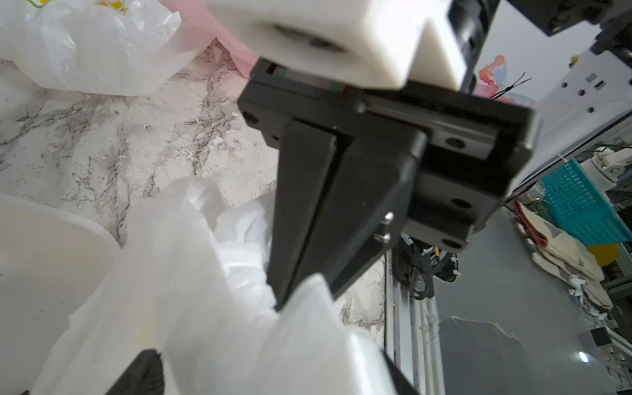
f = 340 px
> Need depth of pixel x=373, y=351 from the camera.
(A) 146 mm
(B) 80 mm
(B)
> Which of pixel x=546, y=333 and pixel x=33, y=78 is at the greater distance from the camera?
(A) pixel x=546, y=333
(B) pixel x=33, y=78
(A)
> Say which is nearer to the lens: pixel x=265, y=121 or pixel x=580, y=308.
(A) pixel x=265, y=121
(B) pixel x=580, y=308
(A)
> I'm trying to figure out if pixel x=405, y=143 or pixel x=495, y=353 is closer to the camera. Which?
(A) pixel x=405, y=143
(B) pixel x=495, y=353
(A)
> Measure pixel x=546, y=333 to pixel x=373, y=351, straight line.
(A) 463 mm
(B) 747 mm
(C) 1946 mm
(D) 1206 mm
(B)
